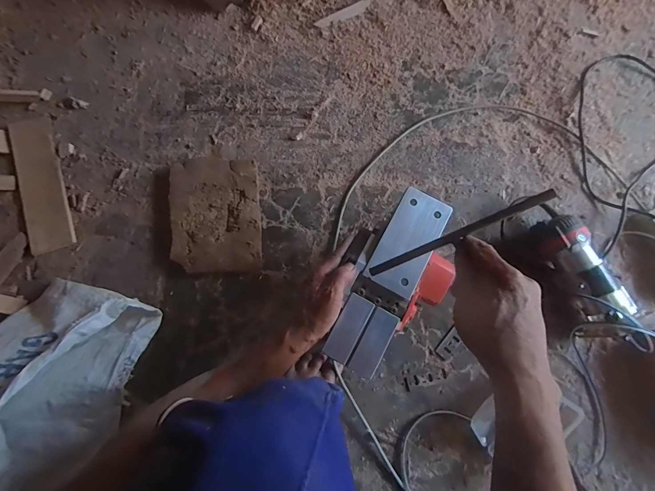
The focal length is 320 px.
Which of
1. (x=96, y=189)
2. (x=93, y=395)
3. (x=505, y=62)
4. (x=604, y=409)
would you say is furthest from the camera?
(x=505, y=62)

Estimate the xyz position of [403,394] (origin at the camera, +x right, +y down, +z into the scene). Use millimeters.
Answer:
(132, 259, 561)

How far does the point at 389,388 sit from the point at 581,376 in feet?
1.108

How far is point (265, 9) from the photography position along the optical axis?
742 mm

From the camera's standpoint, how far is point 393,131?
2.263 feet

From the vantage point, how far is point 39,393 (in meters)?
0.479

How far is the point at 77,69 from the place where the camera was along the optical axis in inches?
28.24

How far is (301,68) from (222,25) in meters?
0.217

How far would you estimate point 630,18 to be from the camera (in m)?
0.744

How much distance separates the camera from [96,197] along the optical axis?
25.45 inches

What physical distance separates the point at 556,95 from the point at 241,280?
30.40 inches

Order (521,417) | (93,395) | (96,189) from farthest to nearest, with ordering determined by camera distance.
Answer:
(96,189) > (93,395) > (521,417)

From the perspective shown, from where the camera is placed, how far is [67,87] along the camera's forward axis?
2.325ft

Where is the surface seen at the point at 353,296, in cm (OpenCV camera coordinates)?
(3.6, 7.1, 45.0)

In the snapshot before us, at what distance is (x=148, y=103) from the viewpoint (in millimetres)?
702

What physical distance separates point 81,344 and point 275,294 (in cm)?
31.5

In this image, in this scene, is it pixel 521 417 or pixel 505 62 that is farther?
pixel 505 62

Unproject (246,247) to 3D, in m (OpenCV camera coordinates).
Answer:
(-0.151, 0.004, 0.603)

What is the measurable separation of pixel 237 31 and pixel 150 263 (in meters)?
0.560

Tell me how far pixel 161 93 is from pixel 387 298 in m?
0.655

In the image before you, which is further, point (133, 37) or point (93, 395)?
point (133, 37)

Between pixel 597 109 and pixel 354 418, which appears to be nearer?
pixel 354 418

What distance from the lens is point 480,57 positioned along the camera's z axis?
731mm
